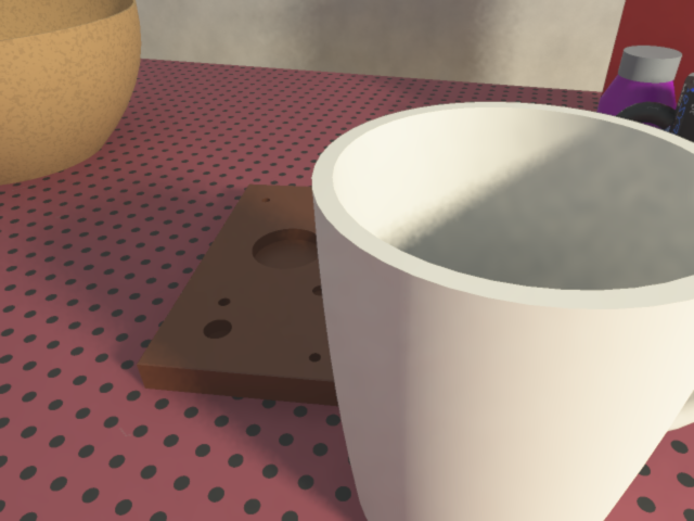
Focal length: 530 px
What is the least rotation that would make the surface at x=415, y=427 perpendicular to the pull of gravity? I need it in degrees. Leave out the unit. 87
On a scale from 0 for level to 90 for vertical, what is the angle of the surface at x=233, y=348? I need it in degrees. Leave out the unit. 0
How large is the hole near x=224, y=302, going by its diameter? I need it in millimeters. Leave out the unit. 6
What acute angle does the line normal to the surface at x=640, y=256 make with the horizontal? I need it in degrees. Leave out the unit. 2
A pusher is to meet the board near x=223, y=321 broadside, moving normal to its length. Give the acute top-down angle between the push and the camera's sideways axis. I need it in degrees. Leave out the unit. 9
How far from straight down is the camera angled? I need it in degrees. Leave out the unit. 55
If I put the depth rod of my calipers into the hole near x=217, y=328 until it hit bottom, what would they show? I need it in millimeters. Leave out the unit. 7
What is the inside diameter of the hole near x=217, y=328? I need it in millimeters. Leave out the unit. 13
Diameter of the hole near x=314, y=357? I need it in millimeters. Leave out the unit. 5
